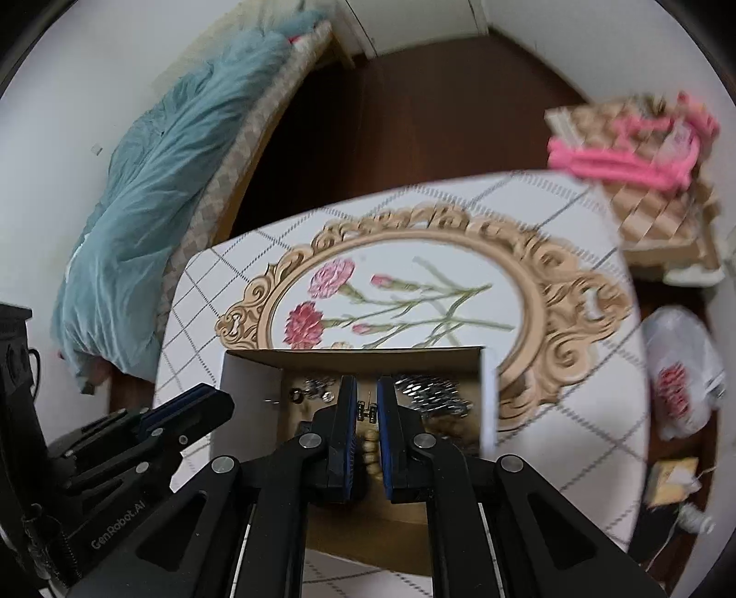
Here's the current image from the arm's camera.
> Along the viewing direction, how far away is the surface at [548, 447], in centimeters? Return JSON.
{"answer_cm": 14.5}
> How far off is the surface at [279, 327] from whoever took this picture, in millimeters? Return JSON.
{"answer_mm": 270}
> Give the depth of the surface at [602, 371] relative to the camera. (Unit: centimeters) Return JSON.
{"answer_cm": 14.4}
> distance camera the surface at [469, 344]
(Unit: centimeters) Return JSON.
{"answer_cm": 19.4}
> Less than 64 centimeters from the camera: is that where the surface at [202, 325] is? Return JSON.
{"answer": true}
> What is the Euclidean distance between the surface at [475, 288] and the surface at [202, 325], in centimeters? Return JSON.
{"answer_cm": 32.4}
